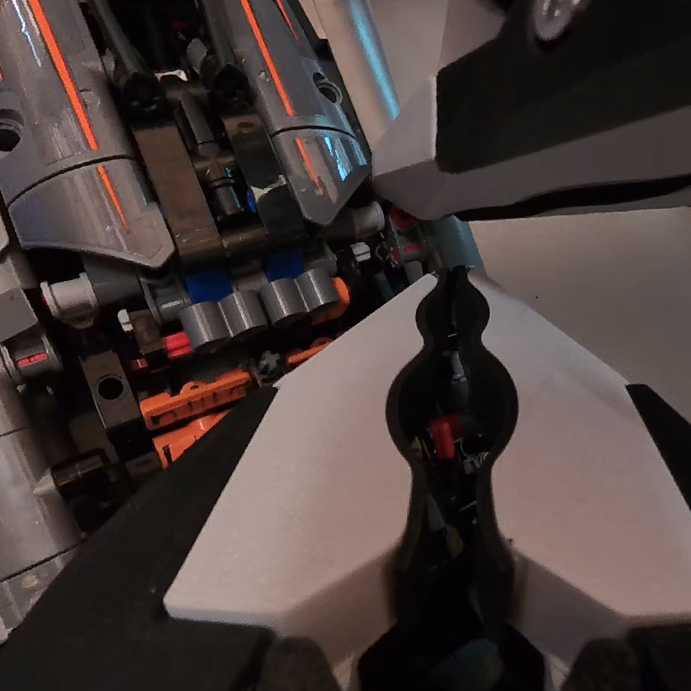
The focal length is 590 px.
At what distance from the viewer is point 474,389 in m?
0.11

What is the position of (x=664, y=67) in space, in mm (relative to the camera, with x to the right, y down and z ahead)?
(25, -21, 42)

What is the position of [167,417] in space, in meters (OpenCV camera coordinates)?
(-0.035, 0.015, 0.132)

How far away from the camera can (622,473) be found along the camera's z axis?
0.07 m

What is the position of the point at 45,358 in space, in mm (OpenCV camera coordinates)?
(-54, 2, 126)

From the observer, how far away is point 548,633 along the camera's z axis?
0.07 metres

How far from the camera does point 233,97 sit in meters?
0.13

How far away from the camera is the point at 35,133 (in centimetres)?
11.9

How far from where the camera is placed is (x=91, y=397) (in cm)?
13.2

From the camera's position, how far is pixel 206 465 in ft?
0.28

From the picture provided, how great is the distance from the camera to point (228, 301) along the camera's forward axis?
0.409 ft

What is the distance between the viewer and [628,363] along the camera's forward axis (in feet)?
0.72
